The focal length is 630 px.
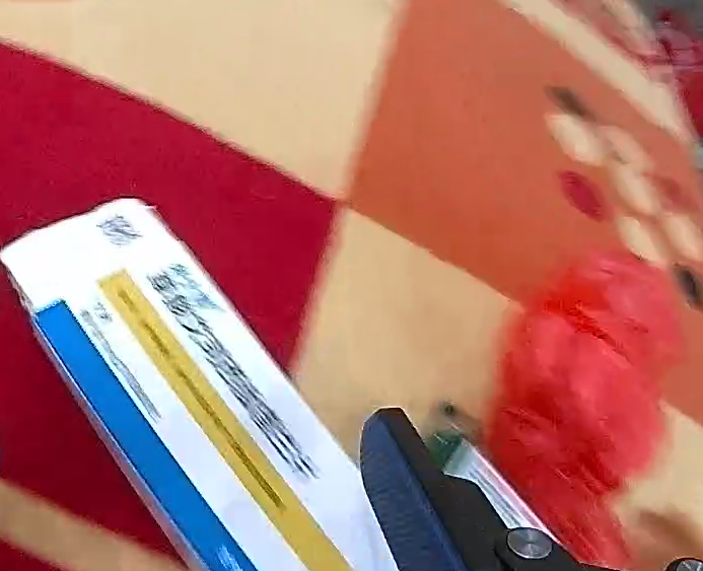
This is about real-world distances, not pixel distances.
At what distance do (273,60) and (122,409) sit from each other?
159 mm

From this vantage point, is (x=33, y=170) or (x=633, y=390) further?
(x=633, y=390)

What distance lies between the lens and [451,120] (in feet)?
0.893

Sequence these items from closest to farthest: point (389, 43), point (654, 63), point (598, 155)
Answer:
1. point (389, 43)
2. point (598, 155)
3. point (654, 63)

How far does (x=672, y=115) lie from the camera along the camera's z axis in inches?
19.03

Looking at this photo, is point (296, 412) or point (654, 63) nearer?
point (296, 412)

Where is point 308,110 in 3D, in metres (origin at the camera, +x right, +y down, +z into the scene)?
(-0.014, -0.064, 0.225)

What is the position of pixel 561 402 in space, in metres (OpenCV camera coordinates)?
(0.063, 0.033, 0.175)

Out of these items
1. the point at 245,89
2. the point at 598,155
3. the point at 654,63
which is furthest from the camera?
the point at 654,63

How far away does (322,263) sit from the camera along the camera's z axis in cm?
19.3

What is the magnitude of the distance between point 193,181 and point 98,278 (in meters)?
0.060

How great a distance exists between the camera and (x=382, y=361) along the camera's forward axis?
0.616ft

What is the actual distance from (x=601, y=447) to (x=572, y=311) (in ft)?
0.135

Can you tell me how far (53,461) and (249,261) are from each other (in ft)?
0.264

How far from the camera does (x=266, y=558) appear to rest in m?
0.122

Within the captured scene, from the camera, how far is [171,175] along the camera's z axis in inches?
7.03

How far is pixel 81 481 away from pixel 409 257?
0.130 metres

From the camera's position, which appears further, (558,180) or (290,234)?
(558,180)

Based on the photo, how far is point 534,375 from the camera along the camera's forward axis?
180 millimetres

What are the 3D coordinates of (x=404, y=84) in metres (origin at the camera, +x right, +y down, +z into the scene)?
(0.026, -0.087, 0.267)

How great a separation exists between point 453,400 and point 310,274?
61 millimetres

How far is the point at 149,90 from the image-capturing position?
19.0 cm

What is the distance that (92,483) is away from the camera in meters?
0.127
